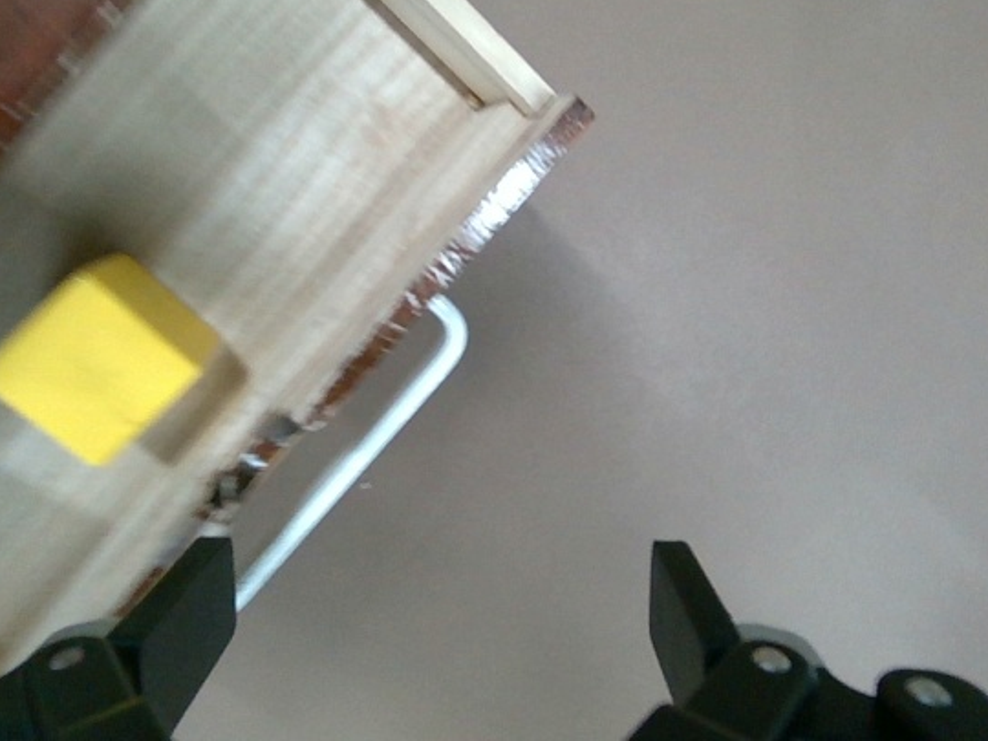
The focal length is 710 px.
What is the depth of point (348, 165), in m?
0.264
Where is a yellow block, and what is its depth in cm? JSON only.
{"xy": [112, 348], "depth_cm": 22.5}
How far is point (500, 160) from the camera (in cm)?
21.7
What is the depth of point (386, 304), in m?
0.216
